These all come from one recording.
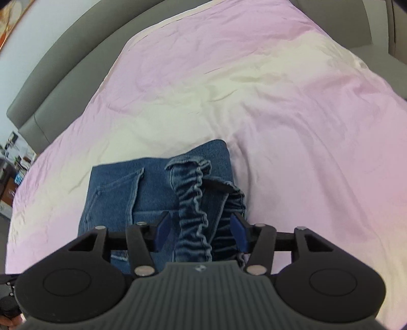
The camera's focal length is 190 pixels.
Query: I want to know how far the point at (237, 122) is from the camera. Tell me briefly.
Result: 30.7 cm.
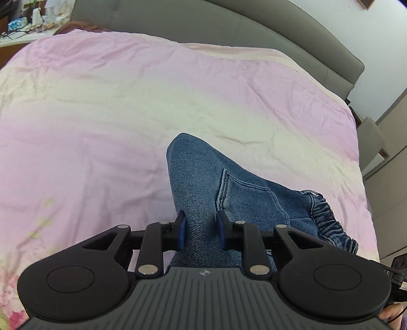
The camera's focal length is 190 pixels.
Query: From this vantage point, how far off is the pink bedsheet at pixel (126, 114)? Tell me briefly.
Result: About 40.1 cm.
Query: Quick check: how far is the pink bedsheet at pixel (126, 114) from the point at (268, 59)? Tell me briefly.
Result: Estimated: 70.8 cm.
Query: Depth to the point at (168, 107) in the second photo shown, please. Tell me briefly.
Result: 46.2 cm from the camera.
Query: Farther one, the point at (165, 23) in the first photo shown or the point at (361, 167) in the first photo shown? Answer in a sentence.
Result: It would be the point at (165, 23) in the first photo shown.
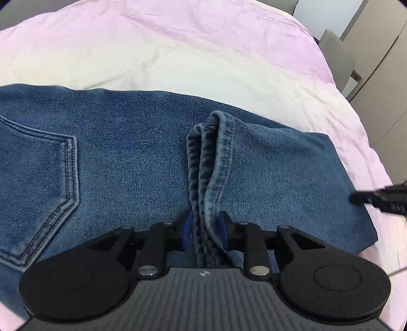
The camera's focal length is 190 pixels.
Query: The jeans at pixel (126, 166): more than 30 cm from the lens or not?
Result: no
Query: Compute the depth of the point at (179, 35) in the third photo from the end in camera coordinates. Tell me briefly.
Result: Its depth is about 49.8 cm.
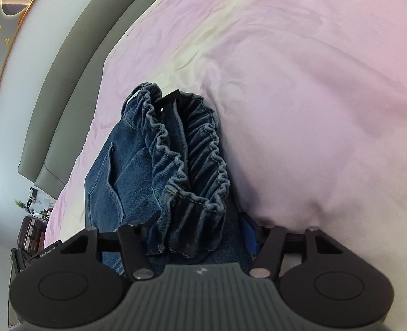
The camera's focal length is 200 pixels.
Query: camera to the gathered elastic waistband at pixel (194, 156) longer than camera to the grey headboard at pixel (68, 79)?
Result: no
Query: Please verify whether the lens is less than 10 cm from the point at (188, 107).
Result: no
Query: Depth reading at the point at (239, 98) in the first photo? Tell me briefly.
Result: Roughly 33.5 cm from the viewpoint.
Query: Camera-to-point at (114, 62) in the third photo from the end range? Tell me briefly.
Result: Approximately 47.0 cm.
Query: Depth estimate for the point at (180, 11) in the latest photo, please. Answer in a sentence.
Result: The point at (180, 11) in the latest photo sits about 41.9 cm away.
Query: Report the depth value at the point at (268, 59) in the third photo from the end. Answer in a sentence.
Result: The camera is 74.5 cm from the point at (268, 59) in the third photo from the end.
